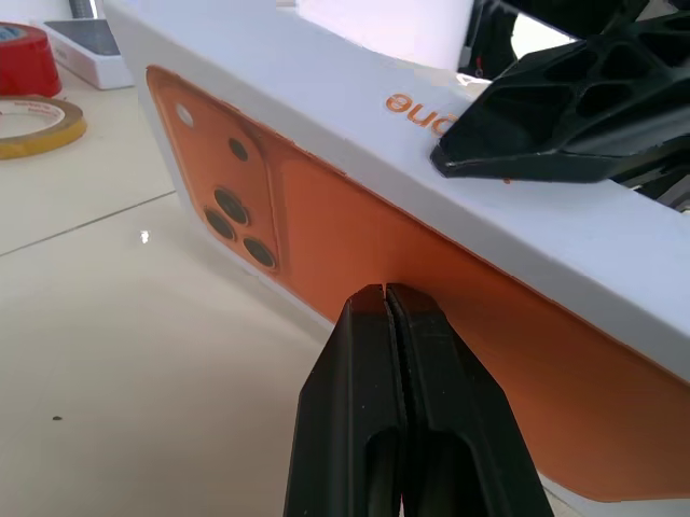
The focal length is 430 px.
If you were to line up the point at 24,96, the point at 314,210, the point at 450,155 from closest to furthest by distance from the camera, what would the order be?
1. the point at 450,155
2. the point at 314,210
3. the point at 24,96

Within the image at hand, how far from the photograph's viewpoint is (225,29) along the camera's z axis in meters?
0.101

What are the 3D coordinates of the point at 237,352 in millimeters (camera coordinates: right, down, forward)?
(-41, 37, 163)

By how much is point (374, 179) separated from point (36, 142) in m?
0.294

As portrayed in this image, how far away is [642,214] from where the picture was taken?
74 millimetres

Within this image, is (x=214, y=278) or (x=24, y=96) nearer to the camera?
(x=214, y=278)

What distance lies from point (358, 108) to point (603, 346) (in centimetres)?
6.5

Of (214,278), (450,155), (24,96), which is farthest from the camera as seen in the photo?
(24,96)

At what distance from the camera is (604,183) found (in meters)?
0.078

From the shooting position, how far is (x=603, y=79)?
77 millimetres

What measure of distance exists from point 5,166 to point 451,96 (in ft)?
0.971

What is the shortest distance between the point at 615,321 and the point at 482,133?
3.9cm

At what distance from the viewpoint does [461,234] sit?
0.078 m

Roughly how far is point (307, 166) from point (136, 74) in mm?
67

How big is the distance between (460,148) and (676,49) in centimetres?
5.4

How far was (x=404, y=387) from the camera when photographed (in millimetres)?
64

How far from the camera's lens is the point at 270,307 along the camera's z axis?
0.185m

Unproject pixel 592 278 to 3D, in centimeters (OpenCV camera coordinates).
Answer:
(4.0, 0.3, 6.7)

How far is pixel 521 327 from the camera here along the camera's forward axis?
0.083 meters

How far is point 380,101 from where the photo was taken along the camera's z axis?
8.8cm

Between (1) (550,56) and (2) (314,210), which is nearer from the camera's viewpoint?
(1) (550,56)

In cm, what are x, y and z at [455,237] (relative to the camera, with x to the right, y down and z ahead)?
(2.1, -0.4, 8.0)

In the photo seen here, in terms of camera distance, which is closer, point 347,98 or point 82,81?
point 347,98
